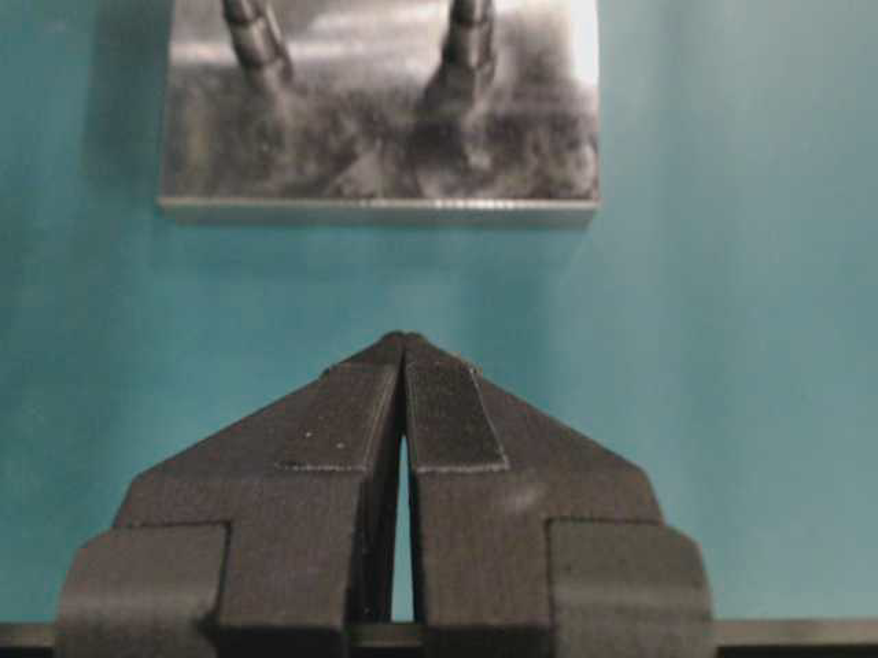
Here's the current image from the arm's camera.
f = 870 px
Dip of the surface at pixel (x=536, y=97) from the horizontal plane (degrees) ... 0
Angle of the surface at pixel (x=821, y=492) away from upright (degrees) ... 90
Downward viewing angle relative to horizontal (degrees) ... 79
